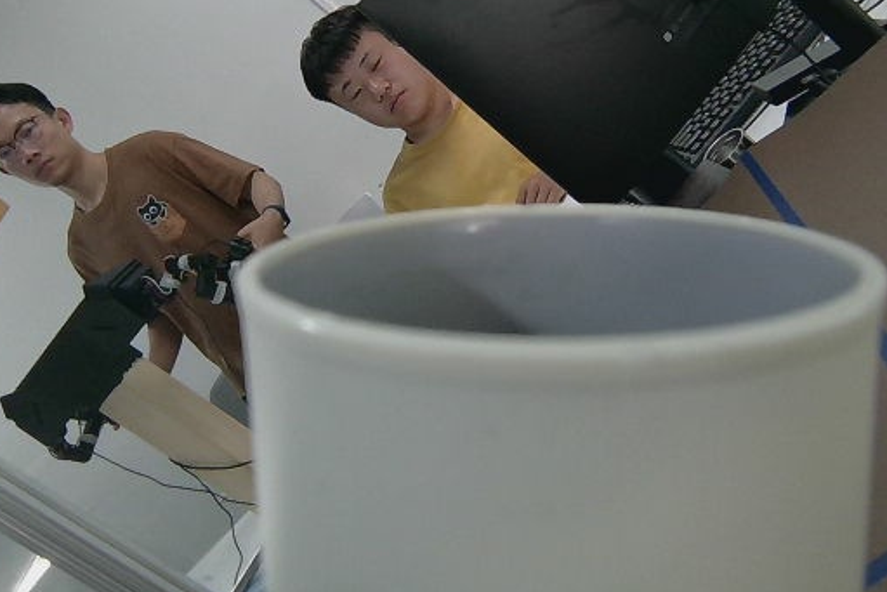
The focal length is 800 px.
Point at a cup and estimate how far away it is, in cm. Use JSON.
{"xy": [521, 407], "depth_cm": 8.2}
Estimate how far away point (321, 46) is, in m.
1.572
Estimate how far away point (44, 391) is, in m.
1.593
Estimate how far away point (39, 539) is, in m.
0.879
